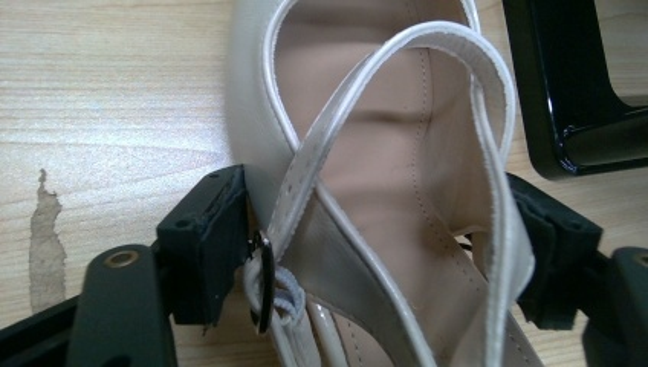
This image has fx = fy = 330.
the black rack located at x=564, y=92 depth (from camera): 141 millimetres
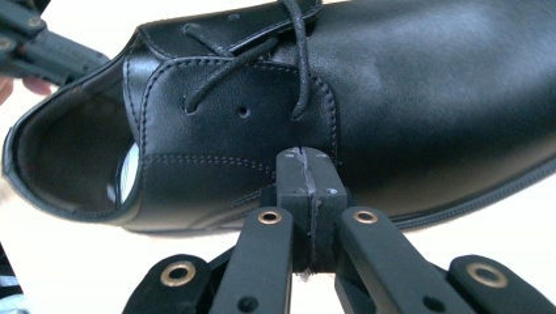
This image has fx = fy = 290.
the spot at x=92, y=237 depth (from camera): 232 millimetres
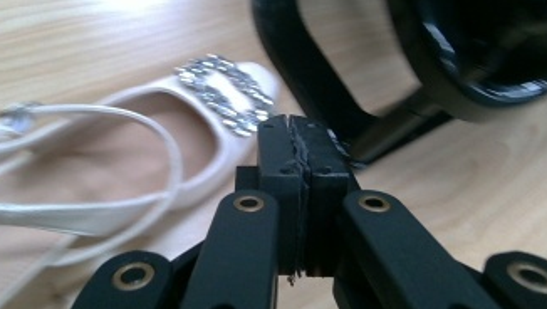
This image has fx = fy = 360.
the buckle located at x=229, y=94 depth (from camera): 216 millimetres
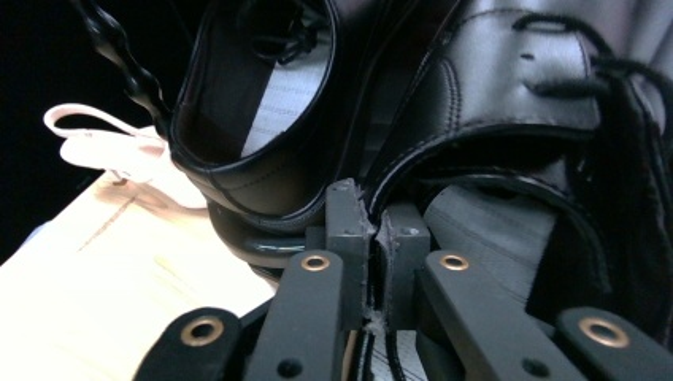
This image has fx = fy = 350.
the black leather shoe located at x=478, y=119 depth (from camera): 81 millimetres
